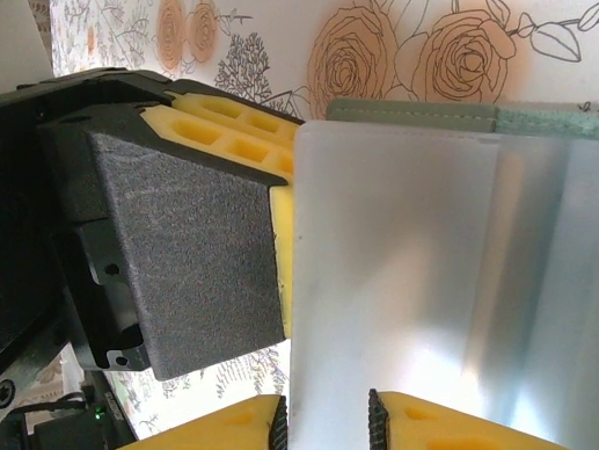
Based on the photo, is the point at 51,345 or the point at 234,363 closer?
the point at 51,345

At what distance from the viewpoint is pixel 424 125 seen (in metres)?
0.116

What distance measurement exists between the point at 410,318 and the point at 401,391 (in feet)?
0.058

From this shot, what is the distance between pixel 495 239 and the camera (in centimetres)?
9.4

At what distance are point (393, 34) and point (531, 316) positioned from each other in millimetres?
81

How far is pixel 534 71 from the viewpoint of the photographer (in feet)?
0.307

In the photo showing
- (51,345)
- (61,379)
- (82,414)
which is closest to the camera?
(51,345)

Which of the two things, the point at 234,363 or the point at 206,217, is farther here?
the point at 234,363

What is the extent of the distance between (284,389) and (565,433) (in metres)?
0.116

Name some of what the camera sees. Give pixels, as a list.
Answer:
- clear pocket (413,253)

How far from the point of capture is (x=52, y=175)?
93 mm

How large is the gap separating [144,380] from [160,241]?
30.8 centimetres

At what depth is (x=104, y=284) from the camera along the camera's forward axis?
0.111 meters

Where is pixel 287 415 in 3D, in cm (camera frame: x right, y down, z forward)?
(-0.3, 4.1, 9.7)

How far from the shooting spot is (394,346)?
0.308ft

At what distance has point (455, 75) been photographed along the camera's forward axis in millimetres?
109

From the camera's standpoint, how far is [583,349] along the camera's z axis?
0.292 ft

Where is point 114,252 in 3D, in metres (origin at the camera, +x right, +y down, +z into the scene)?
(-0.040, 0.006, 0.100)
